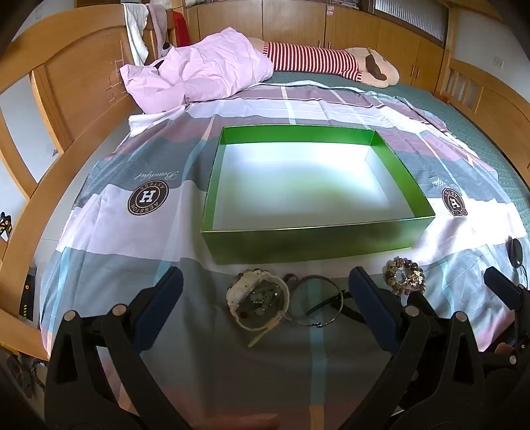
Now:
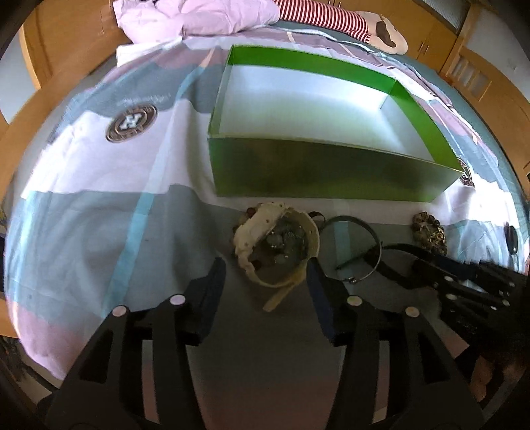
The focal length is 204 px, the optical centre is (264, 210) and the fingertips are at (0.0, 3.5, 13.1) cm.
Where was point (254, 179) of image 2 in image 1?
[243, 253]
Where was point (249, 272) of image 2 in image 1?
[237, 320]
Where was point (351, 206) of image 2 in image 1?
[324, 265]
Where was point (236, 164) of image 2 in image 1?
[224, 246]
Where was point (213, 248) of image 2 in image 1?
[213, 303]
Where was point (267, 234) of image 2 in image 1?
[248, 294]
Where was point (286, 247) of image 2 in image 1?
[264, 302]
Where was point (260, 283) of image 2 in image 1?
[244, 328]
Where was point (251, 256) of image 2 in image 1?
[238, 309]
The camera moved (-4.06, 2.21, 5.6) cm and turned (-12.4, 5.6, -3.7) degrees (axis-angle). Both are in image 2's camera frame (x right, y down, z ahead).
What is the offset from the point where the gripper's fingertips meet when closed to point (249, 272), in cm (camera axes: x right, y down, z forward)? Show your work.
Match in image 1: (237, 320)
Lens distortion: too large to triangulate
Estimated depth ≈ 14.3 cm
Right of the camera ≈ -1.1 cm
Down from the camera ≈ 4.5 cm
From the fingertips = (right, down, depth) - fingertips = (-1.1, 4.5, 14.3) - (0.0, 3.5, 13.1) = (-1.1, 1.0, 1.2) cm
If I closed now, would that point be between the fingertips? maybe
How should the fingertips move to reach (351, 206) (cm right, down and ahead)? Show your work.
Match in image 1: (324, 265)
Lens distortion: small
Without the rotation = (324, 265) rotated by (12.4, -5.6, 3.7) degrees = (299, 222)
Parallax in x = 299 - 351 = -52 px
Pixels from centre = 299 - 264 = 35 px
Depth = (focal length * move right - pixels from centre * move ahead) / parallax = (204 * (-4.06) - 35 * 5.6) / (-52) = (-828.24 - 196) / (-52) = -1024.24 / (-52) = 19.7 cm
Right of the camera ≈ 8.9 cm
Down from the camera ≈ -0.5 cm
From the fingertips = (right, down, depth) - fingertips = (8.9, -0.5, 19.7) - (0.0, 3.5, 13.1) = (8.9, -4.0, 6.6) cm
If I closed now, would that point be between the fingertips? no
